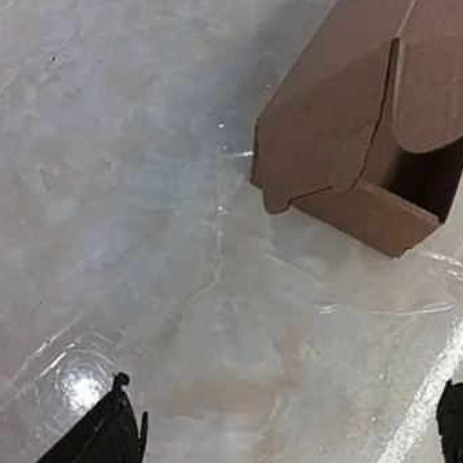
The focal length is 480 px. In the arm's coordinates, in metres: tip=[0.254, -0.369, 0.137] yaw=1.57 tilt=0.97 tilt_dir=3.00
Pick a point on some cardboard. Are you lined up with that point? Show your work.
Cardboard: pixel (422, 49)
Where the gripper would land if lowered straight down: (233, 415)
Error right in the picture ≈ 0.042 m
Error up in the picture ≈ 0.098 m
Picture right, in the arm's axes = (cos(yaw), sin(yaw)) = (cos(1.57), sin(1.57)) = (0.001, 1.000)
Picture up, in the arm's axes = (-sin(yaw), cos(yaw)) = (-1.000, 0.001)
Move = error right * picture right + error up * picture up = 0.042 * (0.001, 1.000) + 0.098 * (-1.000, 0.001) = (-0.098, 0.042) m
Target = tip + move = (0.254, -0.369) + (-0.098, 0.042) = (0.156, -0.327) m
Length of the move = sqrt((-0.098)^2 + 0.042^2) = 0.107 m
Lined up (within 0.02 m)? 0.107 >= 0.02, so no
